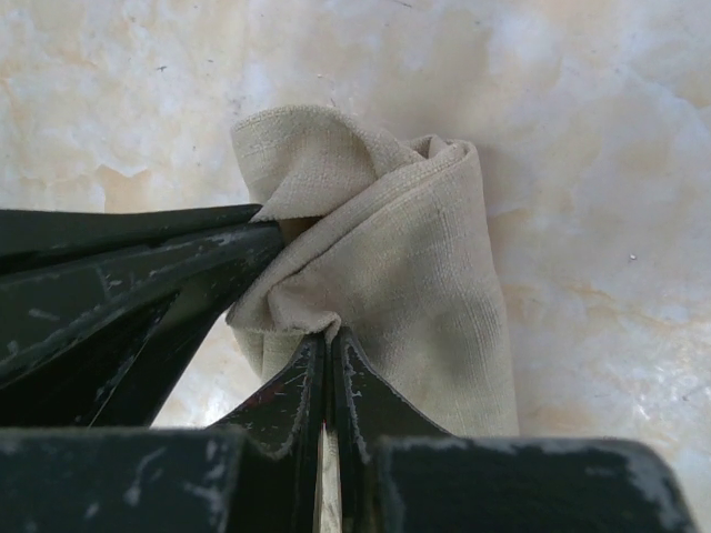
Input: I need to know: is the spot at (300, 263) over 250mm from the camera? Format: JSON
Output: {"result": false}
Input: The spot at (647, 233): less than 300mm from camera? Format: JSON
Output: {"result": true}
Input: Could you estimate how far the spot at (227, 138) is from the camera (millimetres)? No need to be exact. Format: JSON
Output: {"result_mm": 182}
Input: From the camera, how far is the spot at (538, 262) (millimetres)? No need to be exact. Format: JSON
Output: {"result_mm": 149}
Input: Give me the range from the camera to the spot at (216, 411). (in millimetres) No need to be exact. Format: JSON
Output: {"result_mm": 203}
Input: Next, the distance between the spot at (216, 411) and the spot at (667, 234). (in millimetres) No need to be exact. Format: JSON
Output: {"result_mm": 177}
